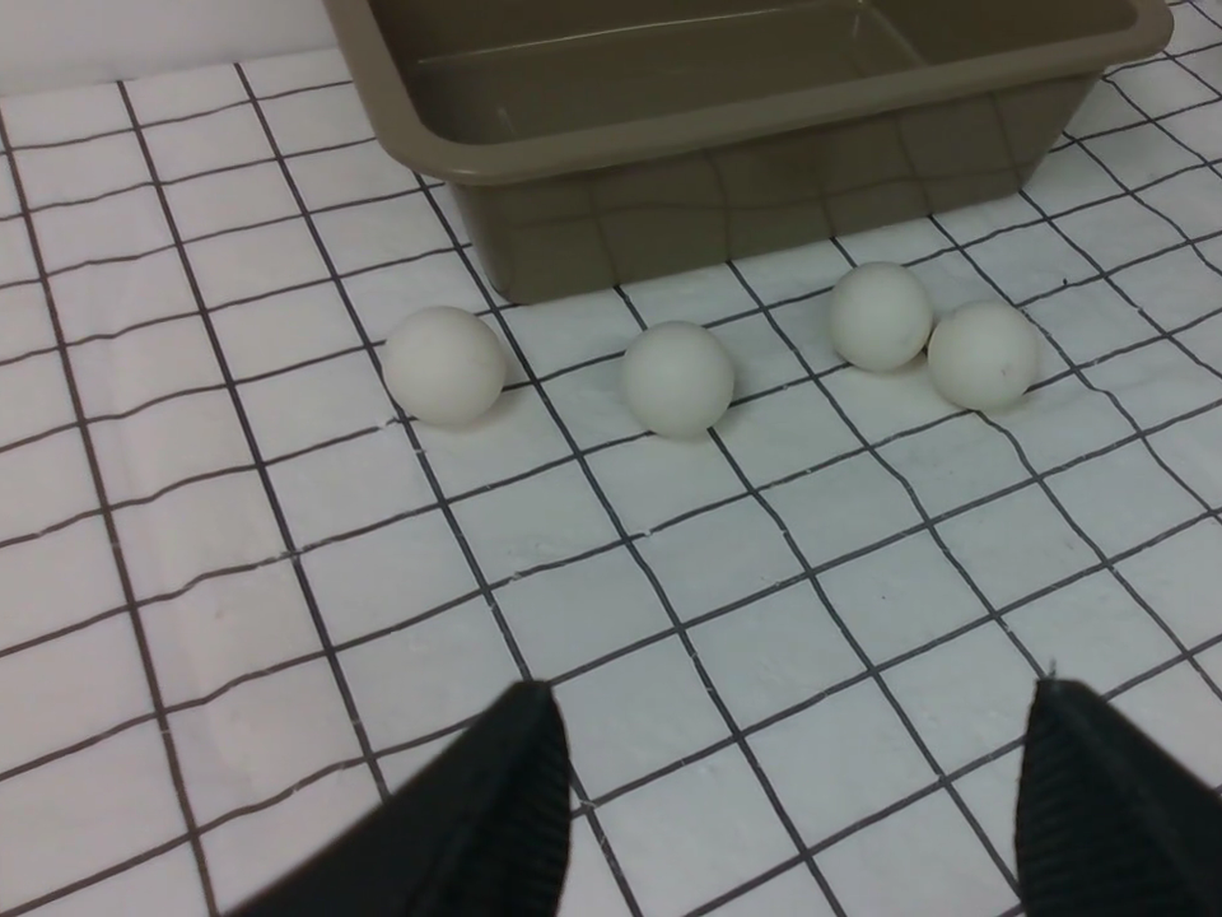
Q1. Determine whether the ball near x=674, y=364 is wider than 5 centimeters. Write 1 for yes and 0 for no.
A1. 0

